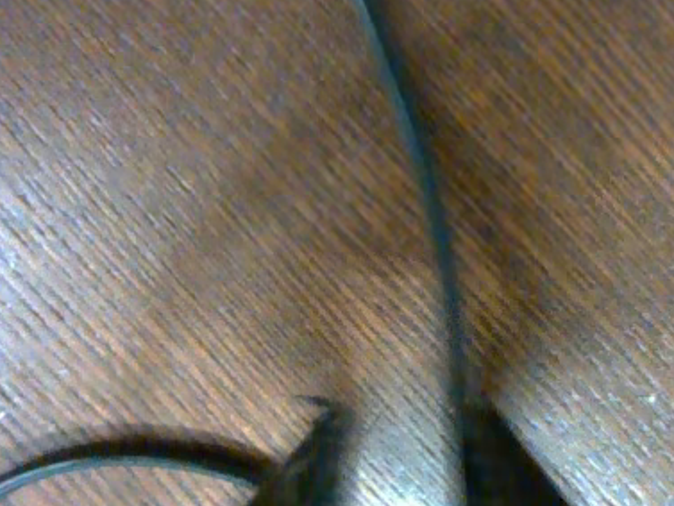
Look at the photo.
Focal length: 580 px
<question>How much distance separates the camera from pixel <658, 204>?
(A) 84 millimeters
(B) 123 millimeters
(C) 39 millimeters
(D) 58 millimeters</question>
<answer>A</answer>
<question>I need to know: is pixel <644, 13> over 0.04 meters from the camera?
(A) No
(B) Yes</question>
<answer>B</answer>
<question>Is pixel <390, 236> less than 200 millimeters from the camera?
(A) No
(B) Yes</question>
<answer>B</answer>
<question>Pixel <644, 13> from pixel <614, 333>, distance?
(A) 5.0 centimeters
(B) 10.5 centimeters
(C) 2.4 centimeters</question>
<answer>A</answer>
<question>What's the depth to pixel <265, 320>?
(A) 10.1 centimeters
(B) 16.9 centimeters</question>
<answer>A</answer>
